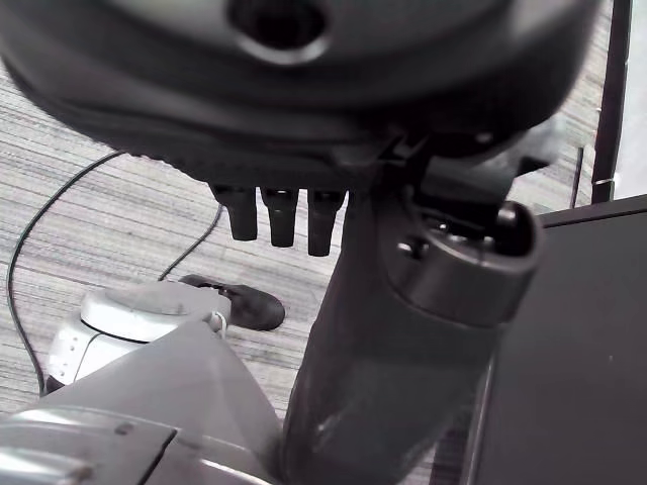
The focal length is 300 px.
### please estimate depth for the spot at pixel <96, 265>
Close to 55 cm.

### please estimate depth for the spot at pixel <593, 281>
Maybe 29 cm.

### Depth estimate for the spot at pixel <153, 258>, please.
It's 57 cm away.

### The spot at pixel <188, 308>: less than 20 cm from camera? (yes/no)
No.

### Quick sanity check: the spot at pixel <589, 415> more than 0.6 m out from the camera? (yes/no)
No.

